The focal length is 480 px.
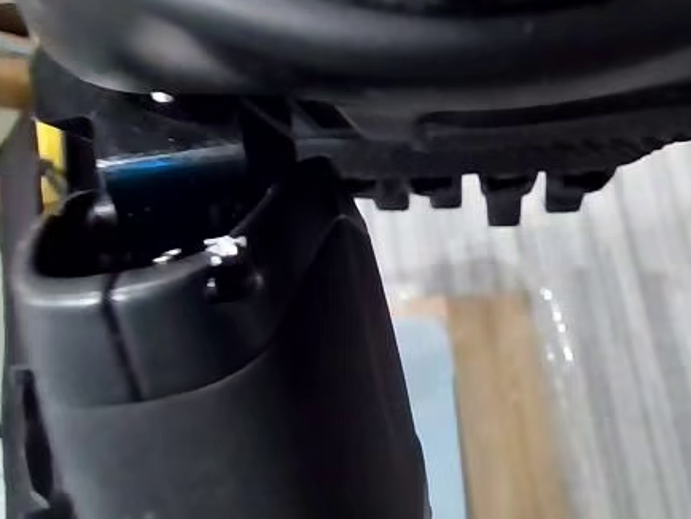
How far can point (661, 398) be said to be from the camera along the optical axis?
58.1 centimetres

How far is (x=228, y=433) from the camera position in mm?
55

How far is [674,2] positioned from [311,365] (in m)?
0.056

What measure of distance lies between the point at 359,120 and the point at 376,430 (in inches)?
1.77

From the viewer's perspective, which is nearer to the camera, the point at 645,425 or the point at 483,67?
the point at 483,67

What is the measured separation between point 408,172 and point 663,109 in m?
0.039

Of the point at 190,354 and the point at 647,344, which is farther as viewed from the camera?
the point at 647,344

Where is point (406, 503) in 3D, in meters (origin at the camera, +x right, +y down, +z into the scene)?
(0.010, 0.041, 0.081)

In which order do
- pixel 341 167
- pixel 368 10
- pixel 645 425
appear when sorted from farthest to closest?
1. pixel 645 425
2. pixel 341 167
3. pixel 368 10

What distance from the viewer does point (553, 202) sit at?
0.103 meters

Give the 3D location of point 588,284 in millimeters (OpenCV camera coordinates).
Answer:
(345, 36, 643)

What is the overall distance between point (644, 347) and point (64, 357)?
2.291 feet

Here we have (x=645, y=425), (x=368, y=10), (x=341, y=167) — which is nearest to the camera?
(x=368, y=10)

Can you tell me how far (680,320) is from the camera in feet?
1.863

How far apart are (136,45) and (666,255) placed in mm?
688

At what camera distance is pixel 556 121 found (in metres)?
0.062

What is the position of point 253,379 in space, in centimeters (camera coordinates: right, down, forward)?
(-1.0, 1.3, 5.5)

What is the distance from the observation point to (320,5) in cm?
4.8

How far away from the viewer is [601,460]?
622mm

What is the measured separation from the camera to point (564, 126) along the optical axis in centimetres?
6.3

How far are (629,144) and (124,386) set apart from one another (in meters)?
0.075

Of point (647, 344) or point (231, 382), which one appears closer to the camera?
point (231, 382)

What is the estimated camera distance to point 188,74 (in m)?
0.057
